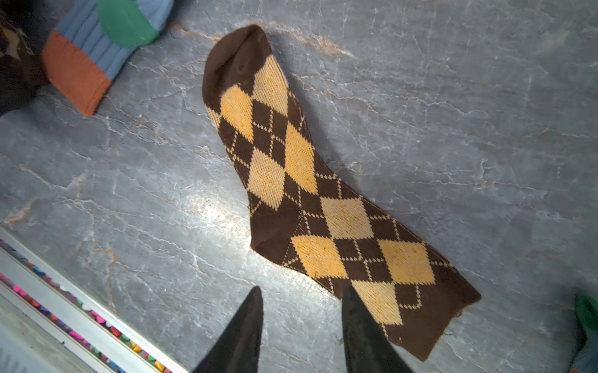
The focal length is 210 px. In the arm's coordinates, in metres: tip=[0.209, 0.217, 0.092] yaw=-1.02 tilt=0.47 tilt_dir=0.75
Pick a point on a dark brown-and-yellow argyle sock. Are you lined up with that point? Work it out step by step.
Dark brown-and-yellow argyle sock: pixel (320, 231)
Spot straight below the gripper: (311, 247)
Error right in the picture ≈ 0.008 m
Error up in the picture ≈ 0.013 m
Picture right, in the arm's axes = (cos(yaw), sin(yaw)) = (cos(-1.02), sin(-1.02)) = (0.523, -0.852)
Picture up, in the arm's axes = (-sin(yaw), cos(yaw)) = (0.852, 0.523)
Move = error right × picture right + error up × picture up = 0.008 × (0.523, -0.852) + 0.013 × (0.852, 0.523) = (0.015, 0.000) m
New position = tip + move = (0.209, 0.217) + (0.015, 0.000) = (0.224, 0.217) m
Distance to move = √(0.015² + 0.000²) = 0.015 m
Lined up (within 0.02 m)? 0.015 < 0.02, so yes
